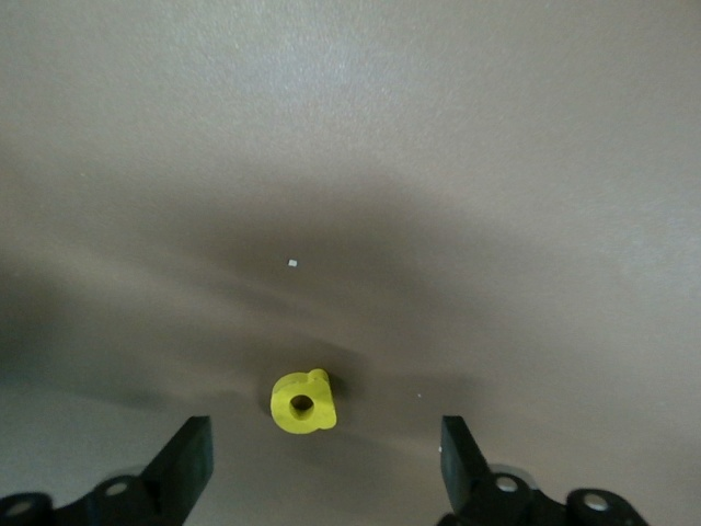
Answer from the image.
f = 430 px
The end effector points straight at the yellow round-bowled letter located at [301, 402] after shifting 1.1 cm left and 0.5 cm up.
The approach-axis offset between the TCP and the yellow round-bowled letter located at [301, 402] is 1.3 cm.
